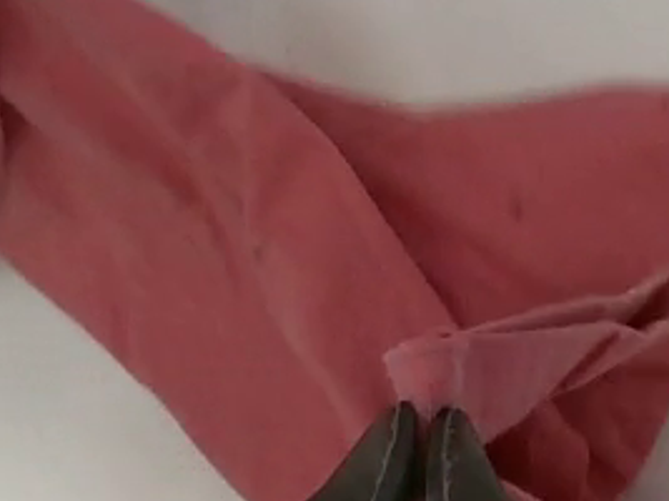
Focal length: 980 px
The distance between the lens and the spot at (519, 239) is 429 millimeters.
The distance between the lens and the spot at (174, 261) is 458 millimeters.
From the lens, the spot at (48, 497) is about 563 millimeters away.
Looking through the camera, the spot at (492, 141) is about 449 millimeters away.
